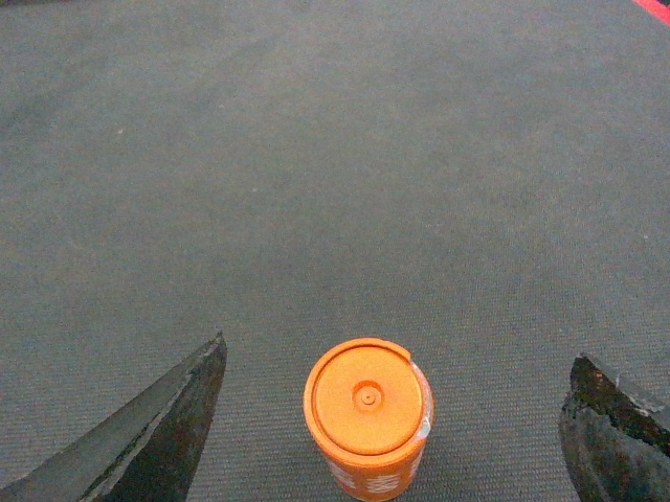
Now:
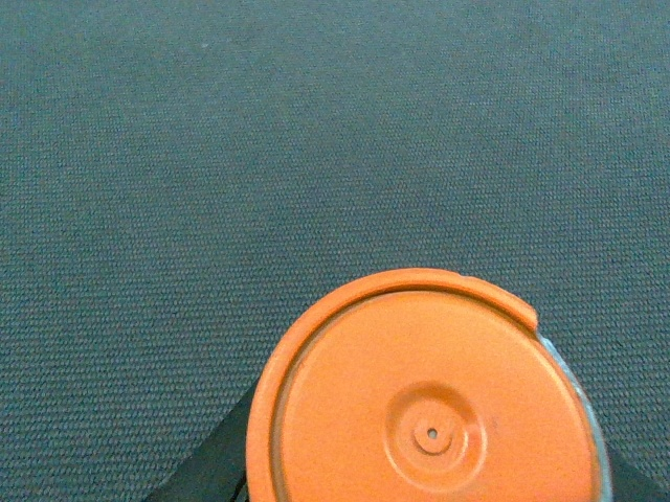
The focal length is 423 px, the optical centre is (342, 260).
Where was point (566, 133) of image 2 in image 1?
[490, 244]
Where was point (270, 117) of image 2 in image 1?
[298, 239]
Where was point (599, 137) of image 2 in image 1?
[511, 246]
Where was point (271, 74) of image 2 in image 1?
[298, 209]
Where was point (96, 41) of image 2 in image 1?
[184, 189]
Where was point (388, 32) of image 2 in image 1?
[375, 176]
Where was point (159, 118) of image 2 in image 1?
[228, 242]
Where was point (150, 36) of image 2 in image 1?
[218, 184]
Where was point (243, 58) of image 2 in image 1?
[279, 198]
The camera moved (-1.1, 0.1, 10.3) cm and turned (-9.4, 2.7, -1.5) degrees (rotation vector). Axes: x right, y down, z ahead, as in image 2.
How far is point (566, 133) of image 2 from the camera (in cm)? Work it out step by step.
Same point in image 1: (490, 244)
Lens distortion: small
With the camera's turn undone = (490, 244) rotated by (9.4, -2.7, 1.5) degrees = (472, 178)
Parallax in x = 472 - 566 = -94 px
Pixels from centre = 472 - 342 = 130 px
Depth = (focal length * move right - pixels from centre * move ahead) / parallax = (423 * (-1.1) - 130 * 10.3) / (-94) = (-465.3 - 1339) / (-94) = -1804.3 / (-94) = 19.2 cm
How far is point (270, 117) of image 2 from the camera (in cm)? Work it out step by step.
Same point in image 1: (298, 239)
Lens distortion: small
With the camera's turn undone = (298, 239) rotated by (9.4, -2.7, 1.5) degrees = (278, 166)
Parallax in y = 166 - 117 = 49 px
Pixels from centre = 166 - 260 = -94 px
Depth = (focal length * move down - pixels from centre * move ahead) / parallax = (423 * 0.1 - (-94) * 10.3) / 49 = (42.3 - (-968.2)) / 49 = 1010.5 / 49 = 20.6 cm
